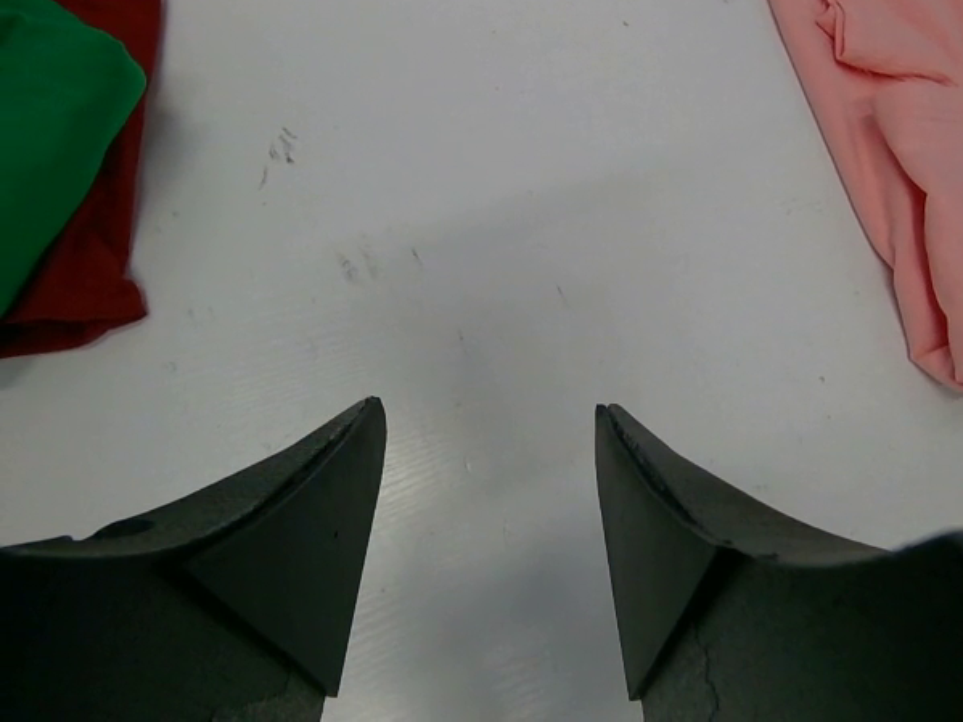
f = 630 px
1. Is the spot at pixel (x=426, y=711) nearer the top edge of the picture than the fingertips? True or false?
False.
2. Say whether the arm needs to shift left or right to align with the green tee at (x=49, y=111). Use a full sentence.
To center on the green tee at (x=49, y=111), the arm must translate left.
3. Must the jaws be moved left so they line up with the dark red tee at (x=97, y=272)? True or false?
True.
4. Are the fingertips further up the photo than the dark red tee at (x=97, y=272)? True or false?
False.
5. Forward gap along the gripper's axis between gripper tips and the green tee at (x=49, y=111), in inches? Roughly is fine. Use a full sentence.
Depth-wise, along the approach, the green tee at (x=49, y=111) lies in front of the fingers by 7in.
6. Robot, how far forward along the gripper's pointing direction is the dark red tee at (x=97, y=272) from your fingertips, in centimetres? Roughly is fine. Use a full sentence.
Only counting the approach direction, the dark red tee at (x=97, y=272) is forward of the fingertip plane by 14cm.
